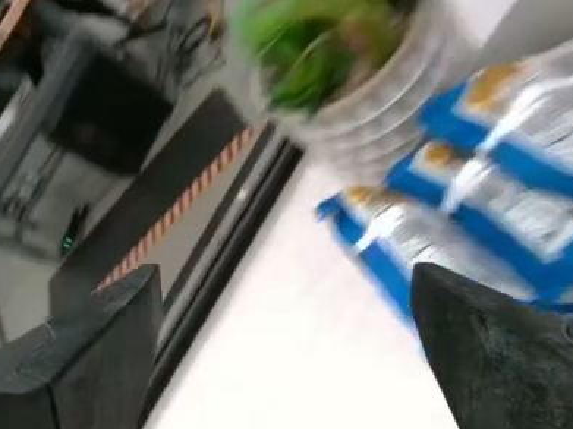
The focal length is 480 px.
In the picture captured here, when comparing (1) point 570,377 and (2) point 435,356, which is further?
(2) point 435,356

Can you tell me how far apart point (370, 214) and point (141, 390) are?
166 mm

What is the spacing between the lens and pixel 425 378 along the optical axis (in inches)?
12.19

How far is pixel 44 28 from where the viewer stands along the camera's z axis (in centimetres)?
218.5

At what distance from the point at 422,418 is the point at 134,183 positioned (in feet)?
7.706

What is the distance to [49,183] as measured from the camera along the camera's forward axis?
2.694 metres

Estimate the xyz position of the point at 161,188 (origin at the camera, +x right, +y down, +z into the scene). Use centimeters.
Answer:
(-60.5, -12.8, 225.6)

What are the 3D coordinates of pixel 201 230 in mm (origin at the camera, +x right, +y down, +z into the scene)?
(-352, 66, 1934)

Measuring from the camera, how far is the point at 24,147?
2.369m

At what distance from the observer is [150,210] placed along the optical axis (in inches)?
88.40

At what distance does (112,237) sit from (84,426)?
2473 millimetres

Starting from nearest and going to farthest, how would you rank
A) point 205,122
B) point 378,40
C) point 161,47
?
point 378,40 < point 205,122 < point 161,47

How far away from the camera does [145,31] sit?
2.870 m

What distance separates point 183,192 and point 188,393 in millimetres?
1754

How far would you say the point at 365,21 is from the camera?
0.250m

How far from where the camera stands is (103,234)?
2.443 meters

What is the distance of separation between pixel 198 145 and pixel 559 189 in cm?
207.8

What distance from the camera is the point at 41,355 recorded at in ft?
0.206

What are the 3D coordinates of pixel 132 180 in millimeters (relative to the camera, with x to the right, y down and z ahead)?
(-826, -181, 2482)

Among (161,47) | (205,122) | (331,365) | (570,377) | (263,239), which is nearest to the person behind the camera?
(570,377)

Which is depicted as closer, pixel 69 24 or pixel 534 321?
pixel 534 321

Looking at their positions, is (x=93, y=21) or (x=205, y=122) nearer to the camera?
(x=205, y=122)

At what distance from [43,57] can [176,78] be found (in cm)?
69.3
